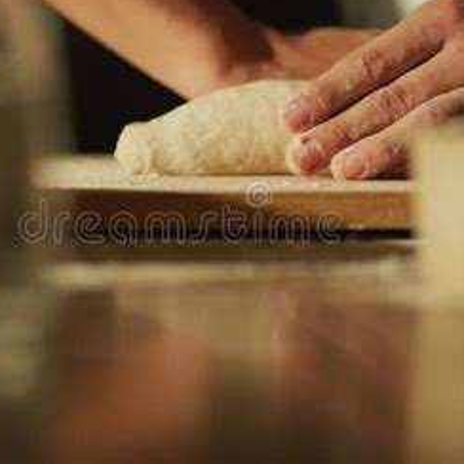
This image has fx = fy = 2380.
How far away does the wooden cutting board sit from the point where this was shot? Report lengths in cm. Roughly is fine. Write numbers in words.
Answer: One hundred thirty-one centimetres
